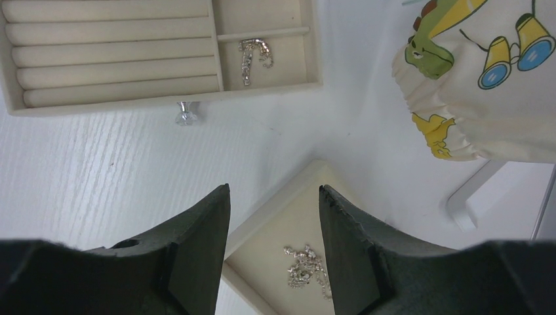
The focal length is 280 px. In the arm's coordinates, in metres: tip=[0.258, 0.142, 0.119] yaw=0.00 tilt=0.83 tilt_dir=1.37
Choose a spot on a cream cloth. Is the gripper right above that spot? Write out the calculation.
Cream cloth: at (473, 68)
Where the gripper would land: (248, 167)
Error right in the image ~ 0.086 m
Error up in the image ~ 0.059 m
Image right, in the arm's axes = (cos(yaw), sin(yaw)) = (cos(0.00), sin(0.00)) = (1.000, 0.000)
Image up, in the arm's axes = (-sin(yaw), cos(yaw)) = (0.000, 1.000)
Move = error right * image right + error up * image up = 0.086 * (1.000, 0.000) + 0.059 * (0.000, 1.000) = (0.086, 0.059) m
Target = tip + move = (0.258, 0.142) + (0.086, 0.059) = (0.344, 0.201) m
Length of the move = sqrt(0.086**2 + 0.059**2) = 0.104 m
Lined up (within 0.02 m)? 0.104 >= 0.02, so no
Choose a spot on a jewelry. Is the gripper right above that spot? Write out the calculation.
Jewelry: at (307, 267)
Where the gripper would land: (248, 167)
Error right in the image ~ 0.057 m
Error up in the image ~ -0.100 m
Image right, in the arm's axes = (cos(yaw), sin(yaw)) = (cos(0.00), sin(0.00)) = (1.000, 0.000)
Image up, in the arm's axes = (-sin(yaw), cos(yaw)) = (0.000, 1.000)
Move = error right * image right + error up * image up = 0.057 * (1.000, 0.000) + (-0.100) * (0.000, 1.000) = (0.057, -0.100) m
Target = tip + move = (0.258, 0.142) + (0.057, -0.100) = (0.315, 0.042) m
Length of the move = sqrt(0.057**2 + (-0.100)**2) = 0.115 m
Lined up (within 0.02 m)? 0.115 >= 0.02, so no
